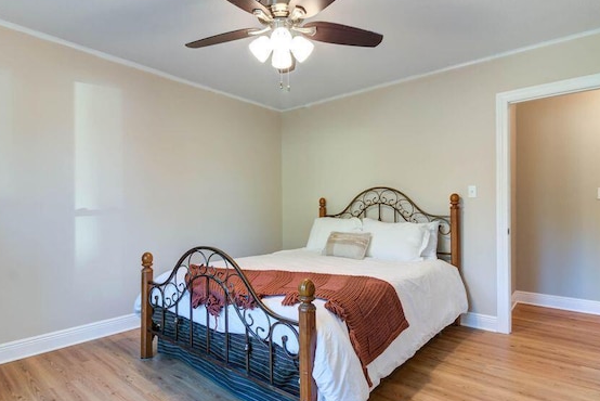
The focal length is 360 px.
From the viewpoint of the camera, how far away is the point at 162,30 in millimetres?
2654

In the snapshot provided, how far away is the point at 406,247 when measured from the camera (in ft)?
10.1

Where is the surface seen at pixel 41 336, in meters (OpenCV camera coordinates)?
(-1.95, 1.03, 2.68)

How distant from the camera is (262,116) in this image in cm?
453

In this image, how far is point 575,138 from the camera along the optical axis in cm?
369

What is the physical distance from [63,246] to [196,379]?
5.04ft

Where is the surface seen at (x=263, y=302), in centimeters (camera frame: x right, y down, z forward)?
(-19, 54, 187)

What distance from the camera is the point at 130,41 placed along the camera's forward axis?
2836mm

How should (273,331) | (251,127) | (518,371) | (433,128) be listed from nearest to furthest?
(273,331), (518,371), (433,128), (251,127)

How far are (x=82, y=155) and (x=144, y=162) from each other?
520mm

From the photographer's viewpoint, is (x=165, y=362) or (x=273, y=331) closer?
(x=273, y=331)

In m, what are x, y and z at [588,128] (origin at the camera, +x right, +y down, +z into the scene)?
(2.88, -0.72, 3.62)

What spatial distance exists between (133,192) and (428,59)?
286 cm

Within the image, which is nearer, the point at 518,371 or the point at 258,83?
the point at 518,371

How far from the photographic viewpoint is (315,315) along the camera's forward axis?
1.61 metres

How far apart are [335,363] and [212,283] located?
3.04ft

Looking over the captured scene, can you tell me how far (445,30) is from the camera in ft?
8.73

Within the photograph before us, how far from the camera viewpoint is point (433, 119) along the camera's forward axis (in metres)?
3.48

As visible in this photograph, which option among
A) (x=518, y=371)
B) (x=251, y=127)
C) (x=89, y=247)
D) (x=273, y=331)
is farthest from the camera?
(x=251, y=127)

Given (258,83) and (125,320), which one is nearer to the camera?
(125,320)

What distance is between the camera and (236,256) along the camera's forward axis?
4134 millimetres

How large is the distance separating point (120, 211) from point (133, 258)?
0.44 m

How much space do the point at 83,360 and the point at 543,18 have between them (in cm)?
400
